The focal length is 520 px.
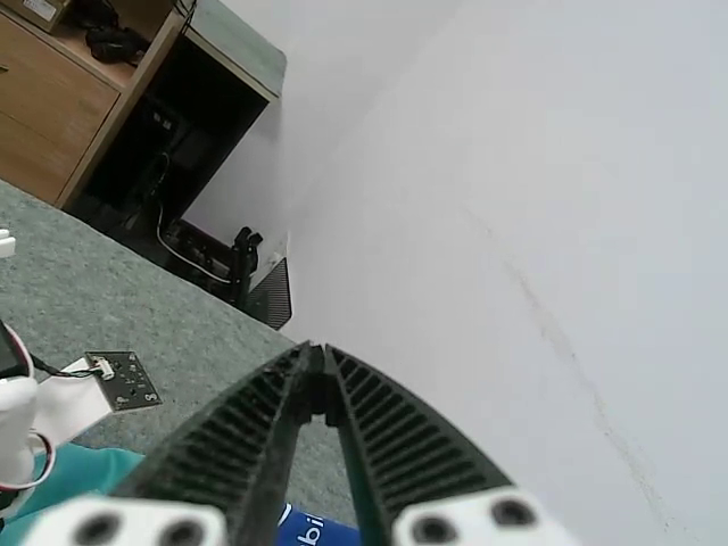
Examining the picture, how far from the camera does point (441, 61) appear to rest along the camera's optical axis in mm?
1371

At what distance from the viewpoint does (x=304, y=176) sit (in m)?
1.84

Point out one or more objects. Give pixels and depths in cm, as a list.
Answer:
- white wall (547, 171): 87.3 cm
- teal shirt (64, 479): 36.2 cm

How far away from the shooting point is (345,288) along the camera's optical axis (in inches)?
50.60

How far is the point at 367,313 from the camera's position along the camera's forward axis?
3.769ft

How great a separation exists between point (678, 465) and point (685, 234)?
0.887ft

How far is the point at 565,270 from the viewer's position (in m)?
0.75

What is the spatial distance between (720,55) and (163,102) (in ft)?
4.91

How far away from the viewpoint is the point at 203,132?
5.783 feet

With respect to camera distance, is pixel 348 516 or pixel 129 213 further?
pixel 129 213

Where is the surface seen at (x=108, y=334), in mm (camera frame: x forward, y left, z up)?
(483, 232, -63)

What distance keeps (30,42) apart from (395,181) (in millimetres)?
847

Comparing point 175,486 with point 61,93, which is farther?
point 61,93

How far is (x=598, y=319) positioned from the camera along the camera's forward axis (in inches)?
26.61

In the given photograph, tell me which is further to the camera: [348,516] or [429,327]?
[429,327]

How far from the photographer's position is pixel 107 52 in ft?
3.93

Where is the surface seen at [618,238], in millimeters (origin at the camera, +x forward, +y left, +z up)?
(704, -352, 39)

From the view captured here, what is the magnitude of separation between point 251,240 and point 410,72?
0.81m
